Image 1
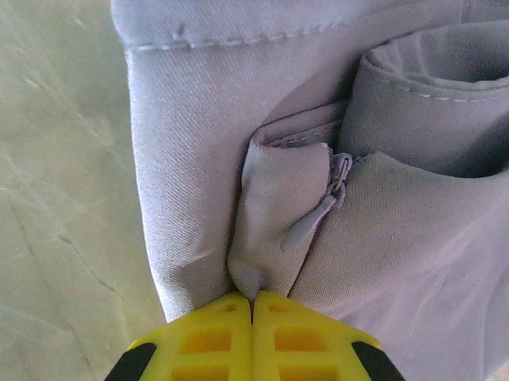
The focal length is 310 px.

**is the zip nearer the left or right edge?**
Right

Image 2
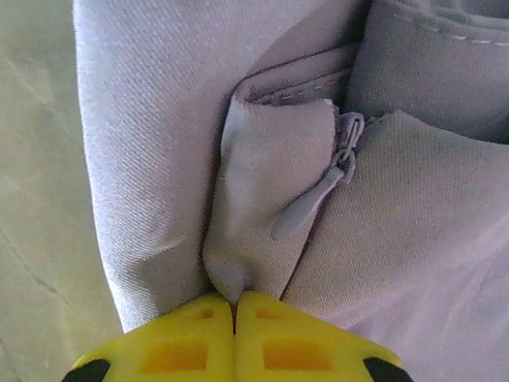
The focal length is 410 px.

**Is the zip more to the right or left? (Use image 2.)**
Right

